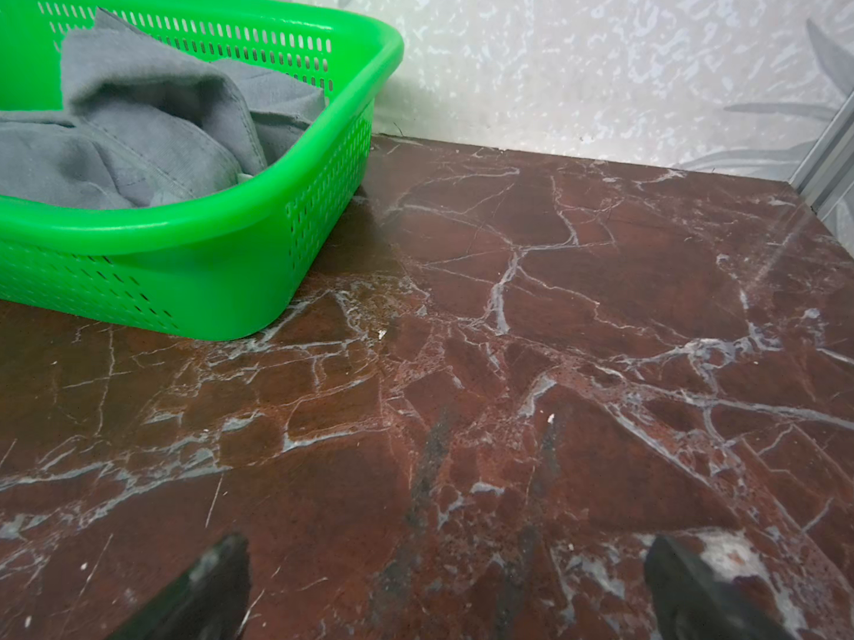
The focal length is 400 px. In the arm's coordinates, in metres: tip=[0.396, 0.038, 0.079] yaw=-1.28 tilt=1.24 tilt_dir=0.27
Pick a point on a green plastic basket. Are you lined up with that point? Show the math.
Green plastic basket: pixel (196, 267)
Where the gripper would land if lowered vertically: (428, 618)
Offset right in the picture: about -0.098 m
Offset up in the picture: about 0.100 m
Picture right, in the arm's axes = (cos(yaw), sin(yaw)) = (cos(-1.28), sin(-1.28)) = (0.287, -0.958)
Picture up, in the arm's axes = (-sin(yaw), cos(yaw)) = (0.958, 0.287)
Move = offset right * picture right + offset up * picture up = -0.098 * (0.287, -0.958) + 0.100 * (0.958, 0.287) = (0.068, 0.123) m
Target = tip + move = (0.396, 0.038) + (0.068, 0.123) = (0.464, 0.161) m
Length of the move = sqrt(0.068^2 + 0.123^2) = 0.141 m
Lined up (within 0.02 m)? 0.141 >= 0.02, so no
